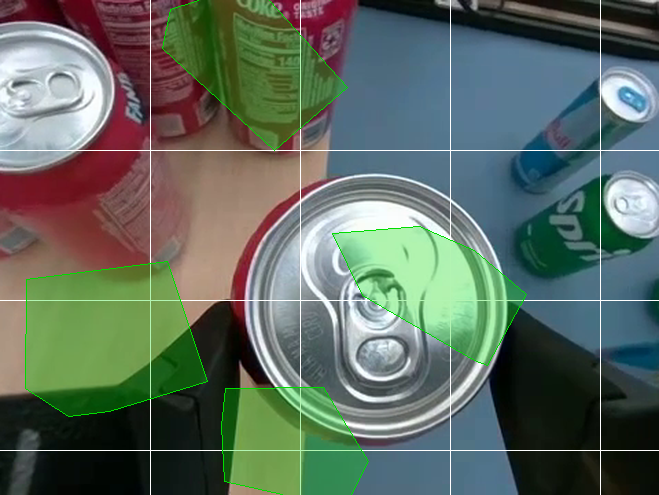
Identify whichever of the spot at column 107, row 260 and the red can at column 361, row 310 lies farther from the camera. The spot at column 107, row 260
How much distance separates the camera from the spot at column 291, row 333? 9 centimetres
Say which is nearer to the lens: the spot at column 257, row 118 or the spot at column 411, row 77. The spot at column 257, row 118
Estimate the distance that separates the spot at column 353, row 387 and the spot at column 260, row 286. 3 centimetres
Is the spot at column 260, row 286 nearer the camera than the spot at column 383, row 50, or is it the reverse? The spot at column 260, row 286
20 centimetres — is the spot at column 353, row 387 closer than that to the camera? Yes
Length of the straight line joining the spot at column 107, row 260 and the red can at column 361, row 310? 15 centimetres
